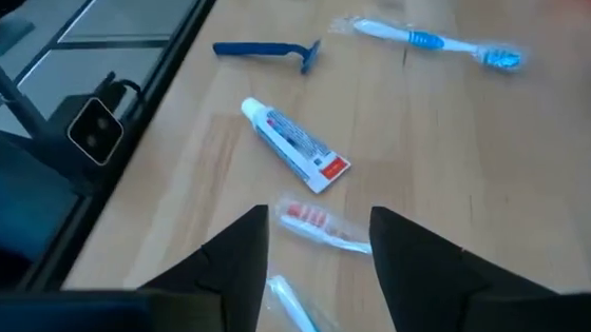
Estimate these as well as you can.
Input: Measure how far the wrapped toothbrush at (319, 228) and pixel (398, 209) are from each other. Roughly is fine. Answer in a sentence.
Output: A straight line from the wrapped toothbrush at (319, 228) to pixel (398, 209) would be 6 cm long.
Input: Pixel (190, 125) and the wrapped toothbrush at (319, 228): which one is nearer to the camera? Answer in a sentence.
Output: Of the two, pixel (190, 125) and the wrapped toothbrush at (319, 228), the one nearest the camera is the wrapped toothbrush at (319, 228).
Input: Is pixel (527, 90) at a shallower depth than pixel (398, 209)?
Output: no
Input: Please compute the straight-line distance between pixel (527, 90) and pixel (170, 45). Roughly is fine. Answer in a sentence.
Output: The distance of pixel (527, 90) from pixel (170, 45) is about 35 cm.
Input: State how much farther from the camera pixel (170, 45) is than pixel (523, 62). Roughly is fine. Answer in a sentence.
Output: Measured from the camera, pixel (170, 45) sits behind pixel (523, 62) by 8 cm.
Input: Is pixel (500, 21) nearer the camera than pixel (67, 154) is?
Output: no
